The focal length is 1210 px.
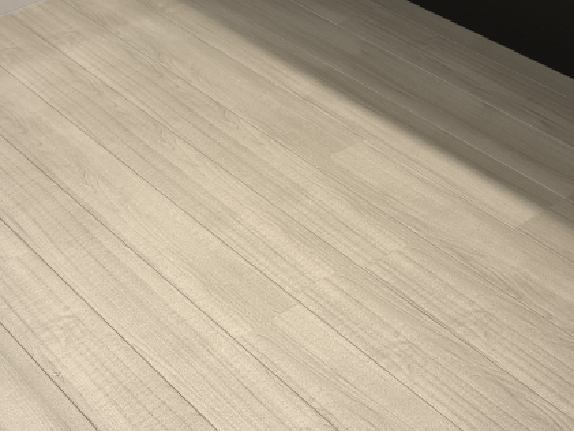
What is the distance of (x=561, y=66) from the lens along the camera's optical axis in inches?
119

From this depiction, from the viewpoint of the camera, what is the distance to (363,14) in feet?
10.8

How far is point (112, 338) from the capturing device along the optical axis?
2272 millimetres

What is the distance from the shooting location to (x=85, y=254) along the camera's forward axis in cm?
247

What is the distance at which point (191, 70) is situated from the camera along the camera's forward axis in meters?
3.06

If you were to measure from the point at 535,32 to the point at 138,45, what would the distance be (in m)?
1.02

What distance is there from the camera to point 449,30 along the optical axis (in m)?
3.21

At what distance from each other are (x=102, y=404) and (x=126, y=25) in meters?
1.42

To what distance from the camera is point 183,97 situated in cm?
296

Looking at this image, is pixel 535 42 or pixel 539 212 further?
pixel 535 42

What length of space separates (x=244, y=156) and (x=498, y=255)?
63 cm

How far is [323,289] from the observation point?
2.38m

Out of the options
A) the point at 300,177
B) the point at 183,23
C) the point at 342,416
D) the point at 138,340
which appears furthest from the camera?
the point at 183,23

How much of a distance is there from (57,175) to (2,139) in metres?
0.22

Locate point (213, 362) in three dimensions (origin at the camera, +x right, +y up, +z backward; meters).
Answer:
(-0.14, -0.27, -2.22)

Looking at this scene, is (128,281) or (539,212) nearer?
(128,281)

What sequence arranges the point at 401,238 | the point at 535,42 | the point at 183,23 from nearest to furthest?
the point at 401,238 < the point at 535,42 < the point at 183,23

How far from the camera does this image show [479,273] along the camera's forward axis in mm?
2420

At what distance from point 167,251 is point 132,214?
0.15 m

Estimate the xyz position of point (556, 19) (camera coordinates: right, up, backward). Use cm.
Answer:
(65, 47, -296)

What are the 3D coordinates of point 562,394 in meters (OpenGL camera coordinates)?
(0.47, -0.30, -2.16)

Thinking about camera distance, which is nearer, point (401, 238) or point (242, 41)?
point (401, 238)

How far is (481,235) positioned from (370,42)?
830 mm
